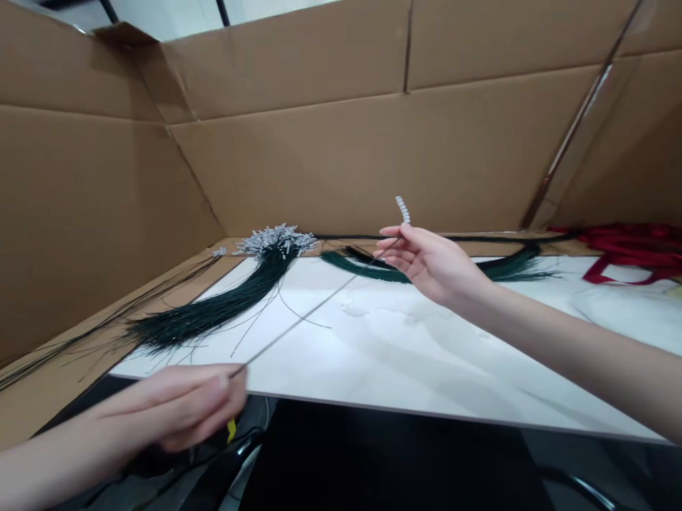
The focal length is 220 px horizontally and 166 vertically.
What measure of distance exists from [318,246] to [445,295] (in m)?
0.488

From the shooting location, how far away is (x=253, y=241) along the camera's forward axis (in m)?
0.641

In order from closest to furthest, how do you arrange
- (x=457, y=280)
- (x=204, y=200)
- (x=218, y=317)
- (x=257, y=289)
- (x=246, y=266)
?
(x=457, y=280), (x=218, y=317), (x=257, y=289), (x=246, y=266), (x=204, y=200)

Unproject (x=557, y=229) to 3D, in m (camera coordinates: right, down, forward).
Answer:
(0.573, -0.093, 0.641)

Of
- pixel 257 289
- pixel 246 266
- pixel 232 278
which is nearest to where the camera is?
pixel 257 289

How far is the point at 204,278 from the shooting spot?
0.528 metres

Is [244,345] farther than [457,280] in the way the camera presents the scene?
Yes

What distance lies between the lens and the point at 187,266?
1.925ft

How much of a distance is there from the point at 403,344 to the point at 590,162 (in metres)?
0.665

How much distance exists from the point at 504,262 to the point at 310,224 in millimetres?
523

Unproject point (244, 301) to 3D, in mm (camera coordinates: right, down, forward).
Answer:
(-182, 114, 407)

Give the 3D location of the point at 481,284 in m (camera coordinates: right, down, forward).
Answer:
(0.115, 0.033, 0.193)

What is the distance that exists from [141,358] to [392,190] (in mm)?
791

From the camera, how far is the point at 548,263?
0.491m

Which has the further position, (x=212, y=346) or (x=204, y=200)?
(x=204, y=200)

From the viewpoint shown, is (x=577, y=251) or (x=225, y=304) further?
(x=577, y=251)

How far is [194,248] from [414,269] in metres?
0.679

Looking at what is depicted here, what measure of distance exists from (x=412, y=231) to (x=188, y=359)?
0.385 metres

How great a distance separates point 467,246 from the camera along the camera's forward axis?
59.5 cm

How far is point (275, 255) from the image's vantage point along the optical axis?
1.885ft

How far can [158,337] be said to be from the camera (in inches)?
12.97

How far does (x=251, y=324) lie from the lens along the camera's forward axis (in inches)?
14.59

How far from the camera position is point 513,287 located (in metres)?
0.450
